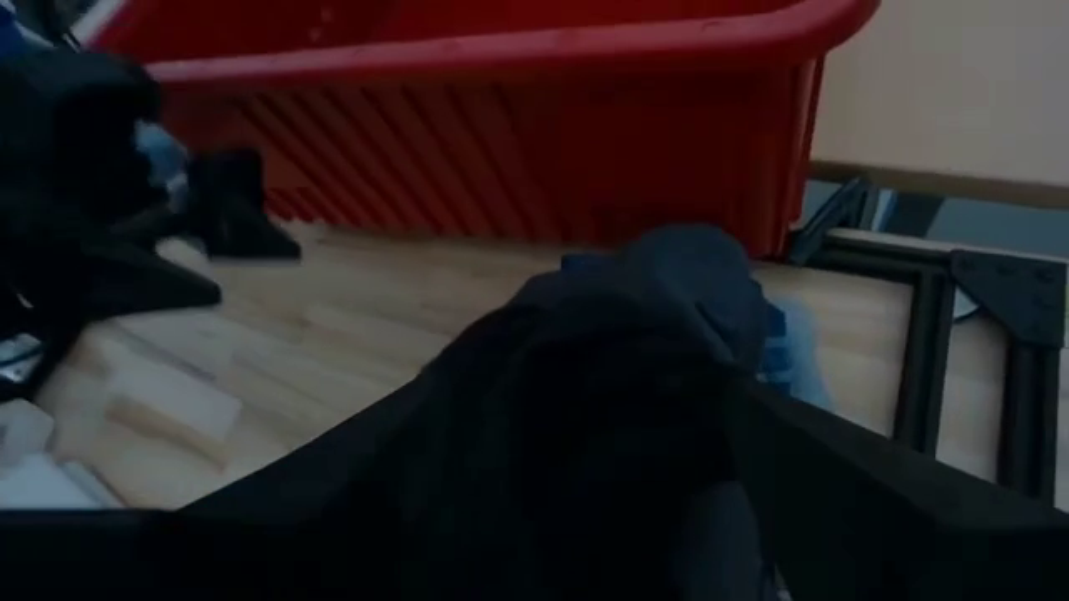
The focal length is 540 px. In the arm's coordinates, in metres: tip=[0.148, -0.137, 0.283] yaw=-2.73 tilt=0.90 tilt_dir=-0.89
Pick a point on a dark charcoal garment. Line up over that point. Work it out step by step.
Dark charcoal garment: pixel (585, 466)
Where the gripper would land: (652, 474)
Error right in the image ≈ -0.022 m
Error up in the image ≈ 0.004 m
Image right, in the arm's axes = (cos(yaw), sin(yaw)) = (cos(-2.73), sin(-2.73)) = (-0.916, -0.400)
Image up, in the arm's axes = (-sin(yaw), cos(yaw)) = (0.400, -0.916)
Move = error right × image right + error up × image up = -0.022 × (-0.916, -0.400) + 0.004 × (0.400, -0.916) = (0.022, 0.005) m
Target = tip + move = (0.148, -0.137) + (0.022, 0.005) = (0.170, -0.132) m
Distance to move = √(0.022² + 0.005²) = 0.023 m
Already lined up (within 0.02 m)? 0.023 ≥ 0.02, so no
